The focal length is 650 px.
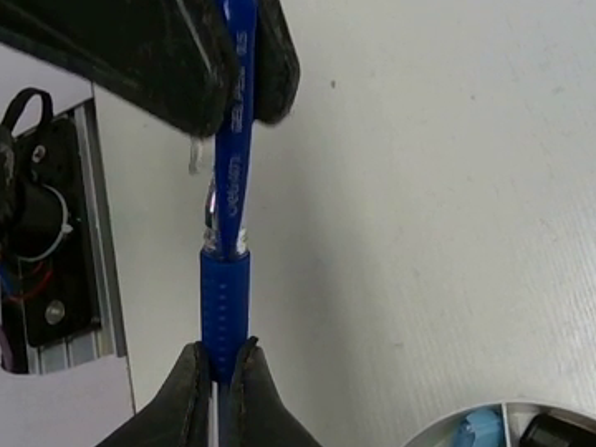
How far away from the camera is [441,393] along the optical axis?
39.6cm

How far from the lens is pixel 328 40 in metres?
0.507

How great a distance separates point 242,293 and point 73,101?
0.510 m

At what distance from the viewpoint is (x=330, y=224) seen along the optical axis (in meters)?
0.460

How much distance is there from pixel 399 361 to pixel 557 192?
0.464 ft

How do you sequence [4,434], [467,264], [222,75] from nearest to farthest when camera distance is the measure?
[222,75], [467,264], [4,434]

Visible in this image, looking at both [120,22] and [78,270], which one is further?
[78,270]

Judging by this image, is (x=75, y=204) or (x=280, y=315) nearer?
(x=280, y=315)

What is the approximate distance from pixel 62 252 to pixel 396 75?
29.9 cm

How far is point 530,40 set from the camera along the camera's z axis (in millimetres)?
447

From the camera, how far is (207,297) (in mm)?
131

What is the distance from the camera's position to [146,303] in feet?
1.625

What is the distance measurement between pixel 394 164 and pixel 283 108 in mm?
342

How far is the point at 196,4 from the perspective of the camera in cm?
10.6

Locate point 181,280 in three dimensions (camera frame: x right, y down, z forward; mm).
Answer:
(-89, 44, 490)

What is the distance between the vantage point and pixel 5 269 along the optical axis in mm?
535

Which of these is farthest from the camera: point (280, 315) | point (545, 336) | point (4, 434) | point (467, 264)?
point (4, 434)

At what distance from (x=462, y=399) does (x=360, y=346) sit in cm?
7.3

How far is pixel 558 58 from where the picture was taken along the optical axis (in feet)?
1.431

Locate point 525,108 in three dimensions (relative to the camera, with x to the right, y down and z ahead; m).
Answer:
(0.145, -0.073, 0.434)

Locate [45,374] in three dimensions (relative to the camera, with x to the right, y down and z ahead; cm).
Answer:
(-20.7, 12.4, 51.0)

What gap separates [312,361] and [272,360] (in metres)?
0.029
